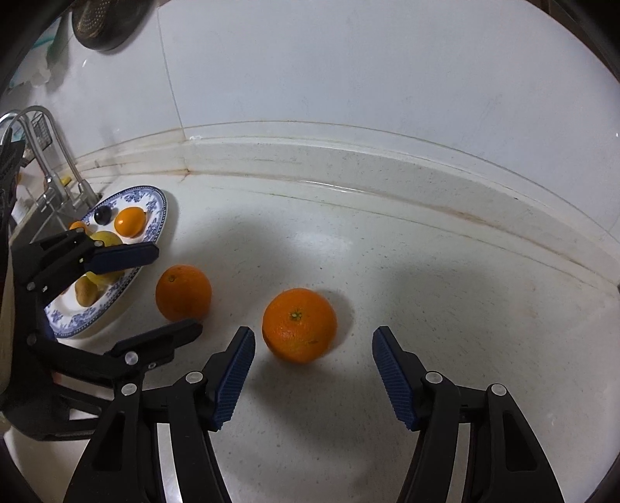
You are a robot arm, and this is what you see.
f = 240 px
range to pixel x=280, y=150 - 22.3 centimeters.
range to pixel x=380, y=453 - 9.8 centimeters.
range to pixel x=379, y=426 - 10.8 centimeters.
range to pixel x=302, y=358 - 11.8 centimeters.
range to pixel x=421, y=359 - 13.1 centimeters.
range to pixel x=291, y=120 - 20.6 centimeters.
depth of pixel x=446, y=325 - 14.3 centimeters.
